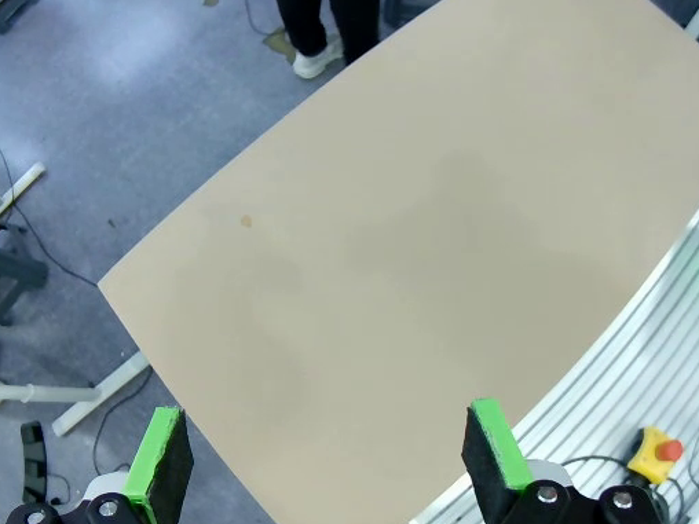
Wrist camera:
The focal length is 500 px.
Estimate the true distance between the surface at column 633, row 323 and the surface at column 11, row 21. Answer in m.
about 3.241 m
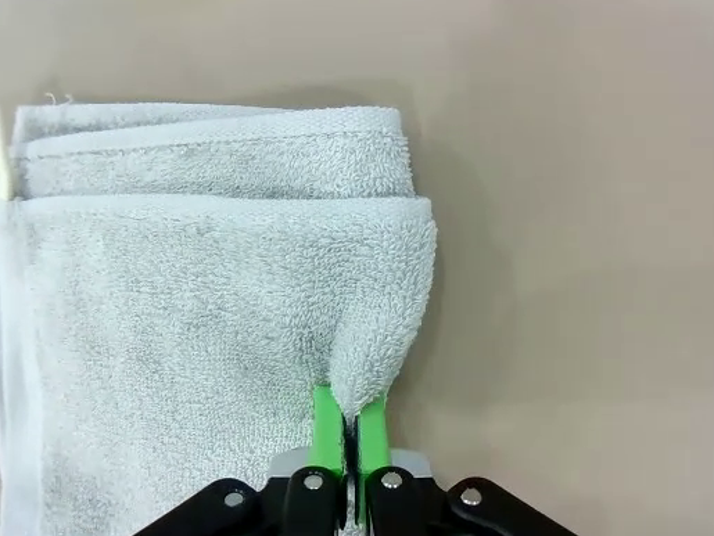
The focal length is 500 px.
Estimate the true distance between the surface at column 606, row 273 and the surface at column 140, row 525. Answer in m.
about 0.186 m
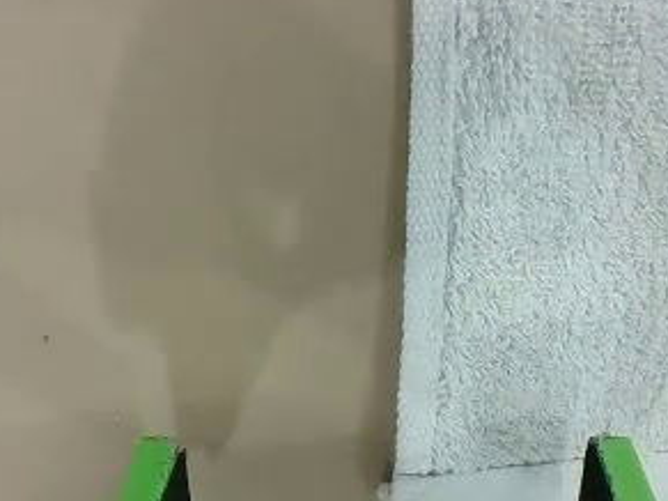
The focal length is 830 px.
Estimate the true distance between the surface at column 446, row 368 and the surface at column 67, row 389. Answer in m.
about 0.073 m
